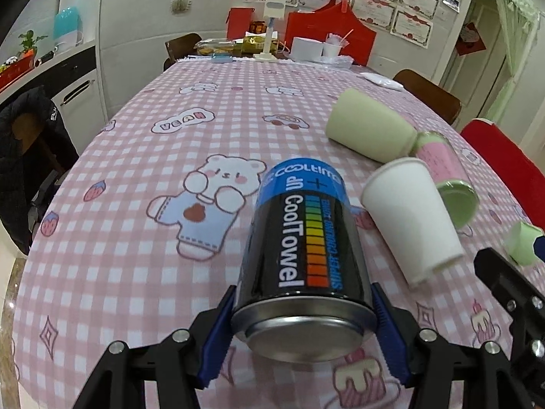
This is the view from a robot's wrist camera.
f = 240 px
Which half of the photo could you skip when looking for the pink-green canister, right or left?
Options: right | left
left
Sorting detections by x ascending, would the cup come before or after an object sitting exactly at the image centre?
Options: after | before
after
